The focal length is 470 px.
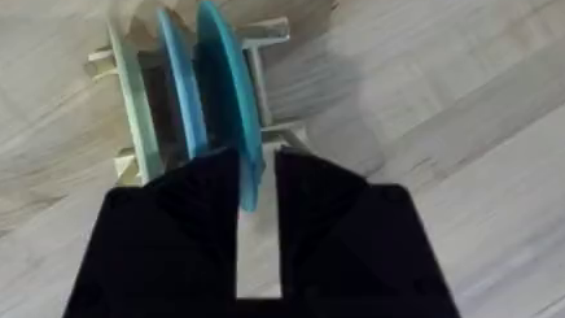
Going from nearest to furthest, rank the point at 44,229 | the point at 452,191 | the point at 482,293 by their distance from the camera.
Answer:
the point at 44,229
the point at 452,191
the point at 482,293

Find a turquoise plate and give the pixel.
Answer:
[224,79]

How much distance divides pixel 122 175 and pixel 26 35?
0.11 metres

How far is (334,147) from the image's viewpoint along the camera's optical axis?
33.6 centimetres

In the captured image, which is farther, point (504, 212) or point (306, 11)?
point (504, 212)

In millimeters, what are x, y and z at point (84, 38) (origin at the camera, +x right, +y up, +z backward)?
(-127, 78, -294)

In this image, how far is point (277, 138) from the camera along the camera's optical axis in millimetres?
318

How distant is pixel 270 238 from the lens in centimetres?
34.5

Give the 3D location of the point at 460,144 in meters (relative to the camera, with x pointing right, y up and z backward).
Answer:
(0.127, 0.011, -0.349)

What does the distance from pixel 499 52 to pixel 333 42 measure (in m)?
0.12

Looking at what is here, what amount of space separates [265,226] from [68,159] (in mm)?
143

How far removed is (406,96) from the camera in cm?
33.5

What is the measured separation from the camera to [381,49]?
0.33 metres

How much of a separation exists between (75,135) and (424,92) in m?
0.24

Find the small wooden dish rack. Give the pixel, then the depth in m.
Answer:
[127, 168], 0.304 m

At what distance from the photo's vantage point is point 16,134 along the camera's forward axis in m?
0.30

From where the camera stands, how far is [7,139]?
30.1cm

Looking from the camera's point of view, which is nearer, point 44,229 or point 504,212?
point 44,229

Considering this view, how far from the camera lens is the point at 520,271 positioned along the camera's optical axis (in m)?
0.38
